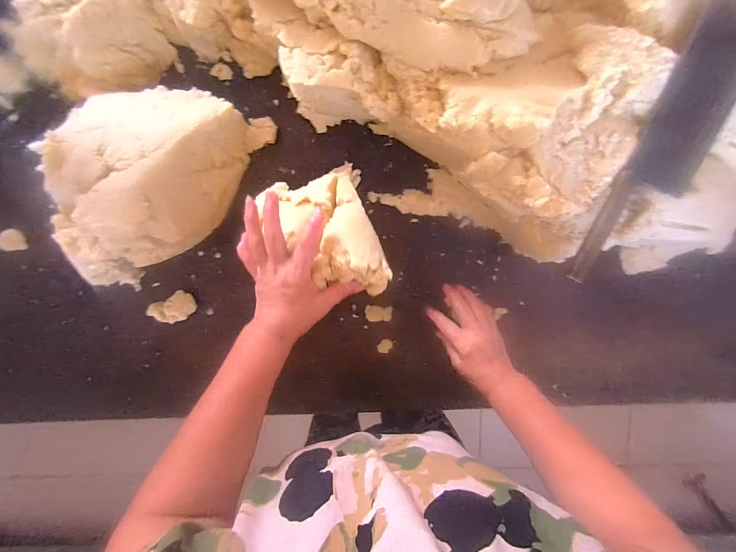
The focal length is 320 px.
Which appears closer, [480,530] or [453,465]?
[480,530]

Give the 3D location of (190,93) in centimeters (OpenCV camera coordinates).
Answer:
(-24.0, -24.7, 43.3)

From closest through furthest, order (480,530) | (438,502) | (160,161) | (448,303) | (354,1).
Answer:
(480,530) → (438,502) → (354,1) → (160,161) → (448,303)

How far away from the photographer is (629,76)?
0.332m

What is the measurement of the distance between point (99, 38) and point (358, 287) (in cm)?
46.2

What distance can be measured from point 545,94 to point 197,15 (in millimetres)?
418

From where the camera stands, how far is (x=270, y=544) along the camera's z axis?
23.3 cm

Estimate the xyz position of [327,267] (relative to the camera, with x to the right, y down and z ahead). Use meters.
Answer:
(-0.049, -0.010, 0.385)

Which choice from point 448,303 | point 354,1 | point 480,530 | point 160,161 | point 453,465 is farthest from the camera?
point 448,303

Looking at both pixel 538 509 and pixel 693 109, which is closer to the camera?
pixel 538 509

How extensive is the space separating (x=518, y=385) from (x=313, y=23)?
0.510 meters

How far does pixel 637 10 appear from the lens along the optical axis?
338 millimetres

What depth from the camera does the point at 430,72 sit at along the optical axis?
1.137ft

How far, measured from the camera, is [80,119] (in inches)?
15.83

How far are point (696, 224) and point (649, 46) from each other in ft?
0.758

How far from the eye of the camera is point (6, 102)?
0.494 m

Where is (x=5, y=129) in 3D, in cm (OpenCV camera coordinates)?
(-57.3, -23.1, 50.7)

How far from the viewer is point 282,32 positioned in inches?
14.69

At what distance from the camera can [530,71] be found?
342 mm

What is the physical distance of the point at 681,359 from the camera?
0.490 metres

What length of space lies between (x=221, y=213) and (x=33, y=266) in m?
0.332

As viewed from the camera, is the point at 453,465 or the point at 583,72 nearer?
the point at 453,465

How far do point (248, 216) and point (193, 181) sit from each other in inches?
3.80
